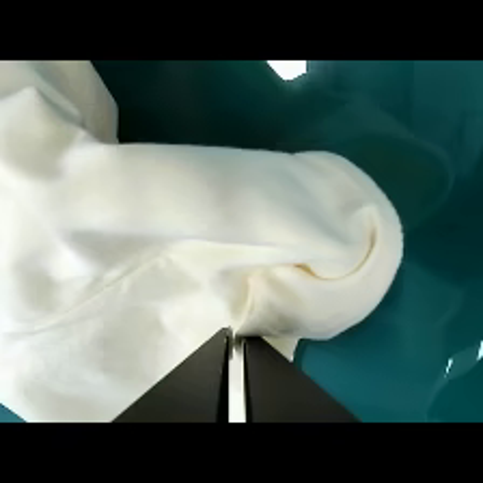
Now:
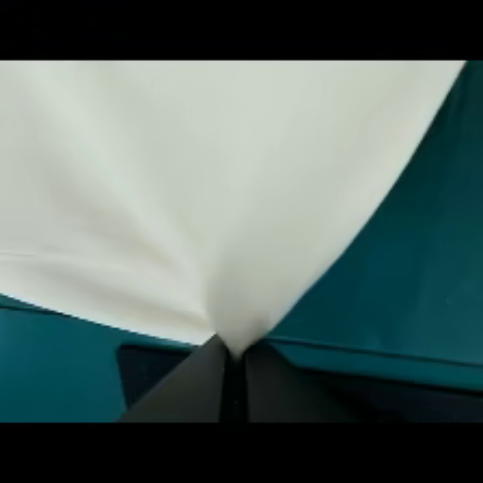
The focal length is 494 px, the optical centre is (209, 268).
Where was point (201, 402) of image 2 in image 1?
on the gripper
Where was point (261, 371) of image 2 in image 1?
on the gripper
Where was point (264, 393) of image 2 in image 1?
on the gripper
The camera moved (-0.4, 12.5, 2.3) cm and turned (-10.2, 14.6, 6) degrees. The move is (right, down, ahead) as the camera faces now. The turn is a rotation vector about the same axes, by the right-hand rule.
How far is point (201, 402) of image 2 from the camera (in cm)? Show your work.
In image 1: it moves with the camera, so can't triangulate
Depth ≈ 11.2 cm
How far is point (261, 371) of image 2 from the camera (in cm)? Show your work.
In image 1: it moves with the camera, so can't triangulate
Depth ≈ 13.3 cm
